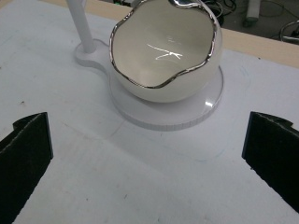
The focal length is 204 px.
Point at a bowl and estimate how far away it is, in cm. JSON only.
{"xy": [165, 50], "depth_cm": 30.0}
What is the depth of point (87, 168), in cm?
25.5
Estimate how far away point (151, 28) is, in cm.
28.3
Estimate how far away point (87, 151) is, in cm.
26.7
